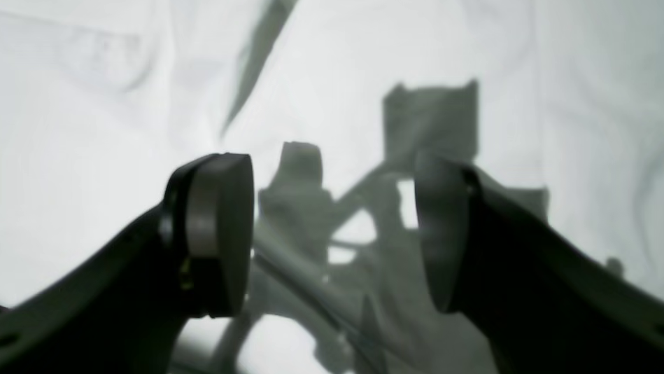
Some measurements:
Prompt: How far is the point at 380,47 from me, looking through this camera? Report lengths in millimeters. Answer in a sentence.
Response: Seen from the camera, the point at 380,47 lies at a depth of 216 mm.

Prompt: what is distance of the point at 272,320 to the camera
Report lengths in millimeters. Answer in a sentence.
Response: The estimated depth of the point at 272,320 from the camera is 216 mm.

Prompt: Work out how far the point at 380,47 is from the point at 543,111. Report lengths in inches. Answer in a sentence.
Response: The segment joining the point at 380,47 and the point at 543,111 has a length of 3.8 in.

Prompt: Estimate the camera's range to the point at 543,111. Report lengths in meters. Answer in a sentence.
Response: From the viewpoint of this photo, the point at 543,111 is 0.212 m away.

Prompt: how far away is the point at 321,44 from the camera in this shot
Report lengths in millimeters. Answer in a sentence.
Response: The estimated depth of the point at 321,44 from the camera is 217 mm.

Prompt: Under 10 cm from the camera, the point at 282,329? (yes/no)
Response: No.

